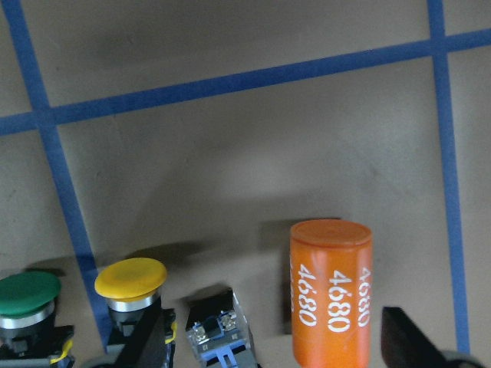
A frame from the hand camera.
Which side edge of the image is the yellow-capped button at pixel (131, 280) not nearer to than the orange cylinder at pixel (331, 287), left or right?
Options: left | right
right
If someone pokes the left side of the yellow-capped button at pixel (131, 280) from the camera's perspective, does it slide farther or closer with respect to the green-capped button at pixel (27, 291)?
Options: closer | farther
farther
For the green-capped button at pixel (27, 291) to have a larger x coordinate than the orange cylinder at pixel (331, 287), which way must the x-axis increase across the image: left or right?
Options: right | left
left
